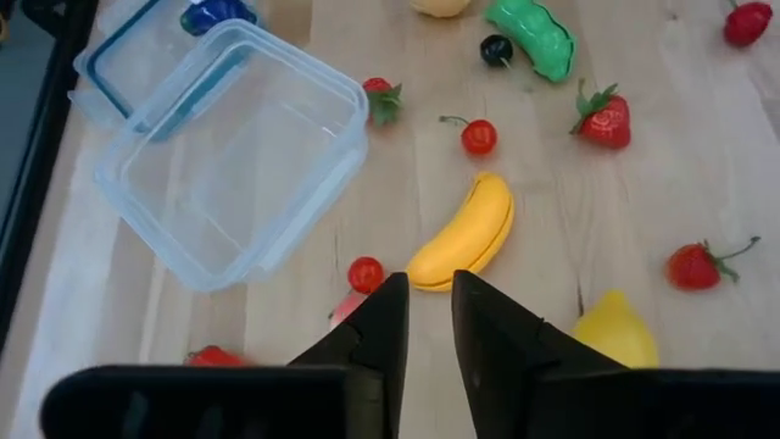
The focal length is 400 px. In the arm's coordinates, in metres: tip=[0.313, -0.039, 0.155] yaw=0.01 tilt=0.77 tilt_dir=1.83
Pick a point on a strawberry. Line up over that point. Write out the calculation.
Strawberry: pixel (602, 127)
Going straight down, the gripper lands at: (469, 347)
Error right in the image ~ 0.097 m
Error up in the image ~ 0.133 m
Image right, in the arm's axes = (cos(yaw), sin(yaw)) = (cos(0.01), sin(0.01)) = (1.000, 0.010)
Image up, in the arm's axes = (-sin(yaw), cos(yaw)) = (-0.010, 1.000)
Move = error right * image right + error up * image up = 0.097 * (1.000, 0.010) + 0.133 * (-0.010, 1.000) = (0.096, 0.134) m
Target = tip + move = (0.313, -0.039) + (0.096, 0.134) = (0.409, 0.095) m
Distance to move = sqrt(0.096**2 + 0.134**2) = 0.165 m
Lined up before the move (within 0.02 m)? 0.165 >= 0.02, so no
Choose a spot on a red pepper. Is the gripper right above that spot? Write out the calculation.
Red pepper: pixel (740, 32)
Going straight down, the gripper lands at: (469, 347)
Error right in the image ~ 0.199 m
Error up in the image ~ 0.200 m
Image right, in the arm's axes = (cos(yaw), sin(yaw)) = (cos(0.01), sin(0.01)) = (1.000, 0.010)
Image up, in the arm's axes = (-sin(yaw), cos(yaw)) = (-0.010, 1.000)
Move = error right * image right + error up * image up = 0.199 * (1.000, 0.010) + 0.200 * (-0.010, 1.000) = (0.197, 0.202) m
Target = tip + move = (0.313, -0.039) + (0.197, 0.202) = (0.510, 0.163) m
Distance to move = sqrt(0.197**2 + 0.202**2) = 0.282 m
Lined up (within 0.02 m)? 0.282 >= 0.02, so no
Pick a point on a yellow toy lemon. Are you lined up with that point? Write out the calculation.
Yellow toy lemon: pixel (611, 328)
Going straight down, the gripper lands at: (469, 347)
Error right in the image ~ 0.076 m
Error up in the image ~ 0.004 m
Image right, in the arm's axes = (cos(yaw), sin(yaw)) = (cos(0.01), sin(0.01)) = (1.000, 0.010)
Image up, in the arm's axes = (-sin(yaw), cos(yaw)) = (-0.010, 1.000)
Move = error right * image right + error up * image up = 0.076 * (1.000, 0.010) + 0.004 * (-0.010, 1.000) = (0.076, 0.005) m
Target = tip + move = (0.313, -0.039) + (0.076, 0.005) = (0.389, -0.034) m
Distance to move = sqrt(0.076**2 + 0.005**2) = 0.076 m
Lined up (within 0.02 m)? 0.076 >= 0.02, so no
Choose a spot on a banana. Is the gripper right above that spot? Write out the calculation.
Banana: pixel (464, 245)
Going straight down, the gripper lands at: (469, 347)
Error right in the image ~ 0.004 m
Error up in the image ~ 0.057 m
Image right, in the arm's axes = (cos(yaw), sin(yaw)) = (cos(0.01), sin(0.01)) = (1.000, 0.010)
Image up, in the arm's axes = (-sin(yaw), cos(yaw)) = (-0.010, 1.000)
Move = error right * image right + error up * image up = 0.004 * (1.000, 0.010) + 0.057 * (-0.010, 1.000) = (0.003, 0.057) m
Target = tip + move = (0.313, -0.039) + (0.003, 0.057) = (0.316, 0.018) m
Distance to move = sqrt(0.003**2 + 0.057**2) = 0.057 m
Lined up (within 0.02 m)? 0.057 >= 0.02, so no
